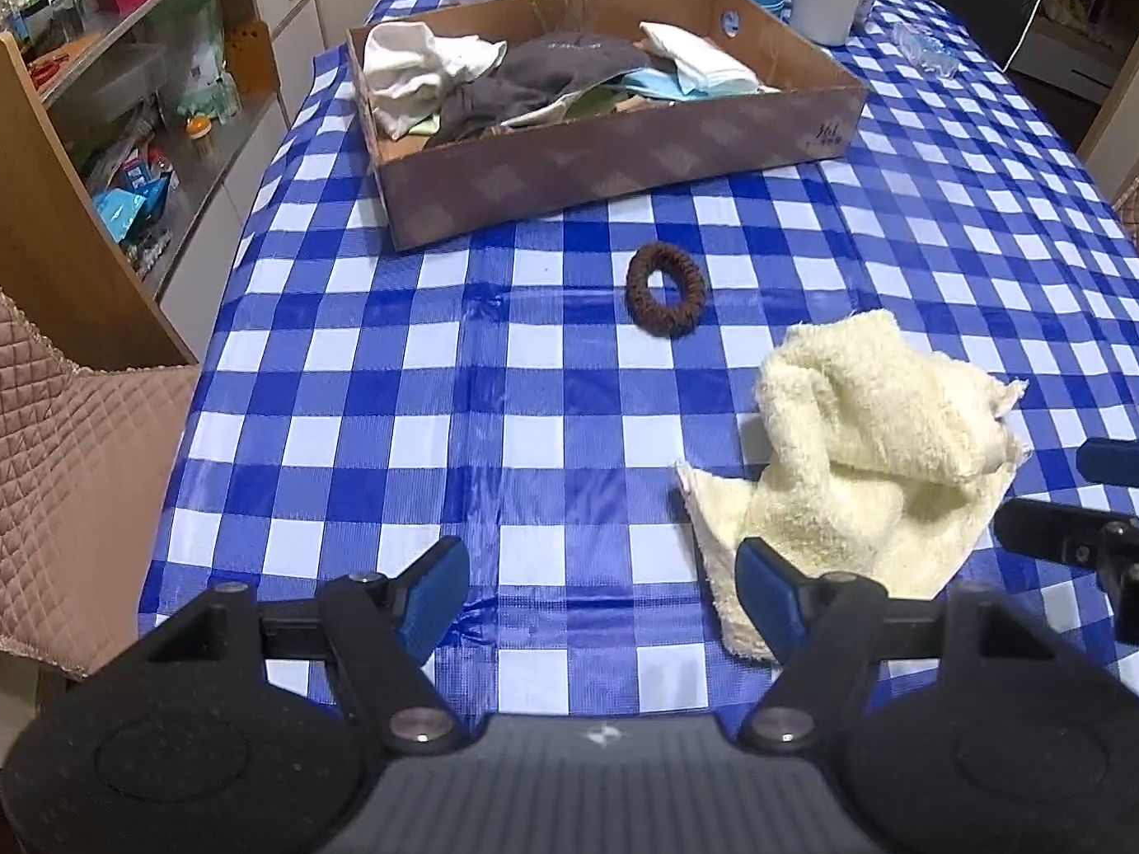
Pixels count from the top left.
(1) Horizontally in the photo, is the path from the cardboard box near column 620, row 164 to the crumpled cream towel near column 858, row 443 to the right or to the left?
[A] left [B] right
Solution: [B]
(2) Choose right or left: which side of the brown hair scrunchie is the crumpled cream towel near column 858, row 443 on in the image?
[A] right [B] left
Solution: [A]
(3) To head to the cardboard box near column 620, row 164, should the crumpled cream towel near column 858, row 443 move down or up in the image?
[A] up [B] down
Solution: [A]
